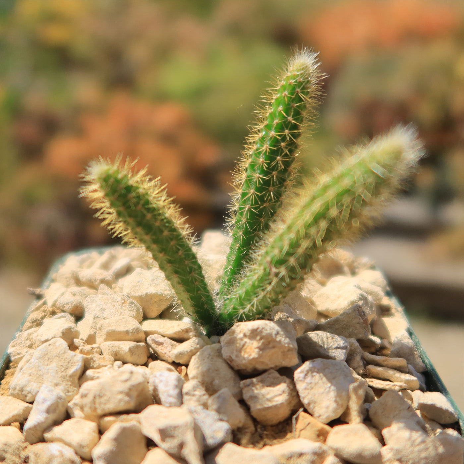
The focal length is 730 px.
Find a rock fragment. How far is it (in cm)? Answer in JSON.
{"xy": [111, 395], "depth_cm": 12.2}
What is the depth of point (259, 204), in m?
0.14
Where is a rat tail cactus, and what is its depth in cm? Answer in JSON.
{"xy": [260, 208], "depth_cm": 14.3}
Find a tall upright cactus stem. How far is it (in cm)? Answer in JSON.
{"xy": [269, 159], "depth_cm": 13.8}
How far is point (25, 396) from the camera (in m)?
0.13
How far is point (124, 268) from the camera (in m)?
0.17
